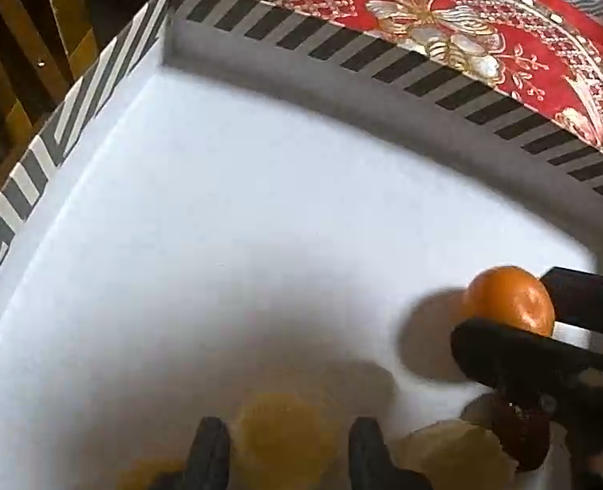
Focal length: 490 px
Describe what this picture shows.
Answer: A white box with a black-and-white striped rim holds a few small food-like items, with a dark gripper around a round orange item on the right and two dark fingertips at the bottom edge.
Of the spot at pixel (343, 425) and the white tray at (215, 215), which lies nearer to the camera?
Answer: The spot at pixel (343, 425) is closer.
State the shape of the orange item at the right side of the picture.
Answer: It is round, like a small ball.
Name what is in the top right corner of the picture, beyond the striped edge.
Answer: Red patterned fabric
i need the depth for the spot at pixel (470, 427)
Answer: 5.0 in.
